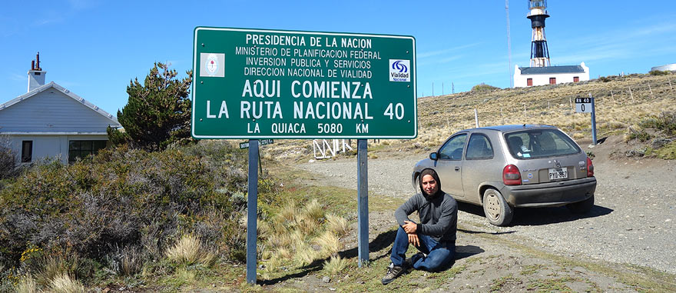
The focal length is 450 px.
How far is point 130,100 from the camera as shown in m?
22.3

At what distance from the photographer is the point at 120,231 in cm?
611

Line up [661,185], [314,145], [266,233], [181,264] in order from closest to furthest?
[181,264] → [266,233] → [661,185] → [314,145]

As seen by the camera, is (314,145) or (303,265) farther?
(314,145)

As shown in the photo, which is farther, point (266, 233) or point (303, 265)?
point (266, 233)

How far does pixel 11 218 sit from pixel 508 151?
7147 millimetres

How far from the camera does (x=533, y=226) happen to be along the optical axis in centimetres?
711

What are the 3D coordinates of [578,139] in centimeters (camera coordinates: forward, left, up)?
(1861, -993, 28)

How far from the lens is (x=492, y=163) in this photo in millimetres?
7051

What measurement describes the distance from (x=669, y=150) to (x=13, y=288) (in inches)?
616

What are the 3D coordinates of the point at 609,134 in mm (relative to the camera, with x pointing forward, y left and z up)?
(17938, -10788, 488)

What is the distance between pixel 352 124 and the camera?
5434mm

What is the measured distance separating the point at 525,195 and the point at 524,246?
118 cm

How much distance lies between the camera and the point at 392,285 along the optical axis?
4.63m

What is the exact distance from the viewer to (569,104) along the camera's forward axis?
1591 inches

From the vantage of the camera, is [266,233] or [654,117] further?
[654,117]

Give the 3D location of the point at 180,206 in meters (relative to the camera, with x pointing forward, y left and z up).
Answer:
(7.86, 2.73, -1.04)

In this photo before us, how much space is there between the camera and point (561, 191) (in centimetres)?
673

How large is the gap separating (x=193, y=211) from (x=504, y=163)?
5203mm

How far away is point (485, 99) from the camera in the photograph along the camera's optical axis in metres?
58.4

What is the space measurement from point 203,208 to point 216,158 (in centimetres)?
937

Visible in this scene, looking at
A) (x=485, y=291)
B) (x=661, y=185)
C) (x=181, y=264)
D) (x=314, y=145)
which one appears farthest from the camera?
(x=314, y=145)

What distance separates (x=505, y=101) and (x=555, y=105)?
12046 millimetres
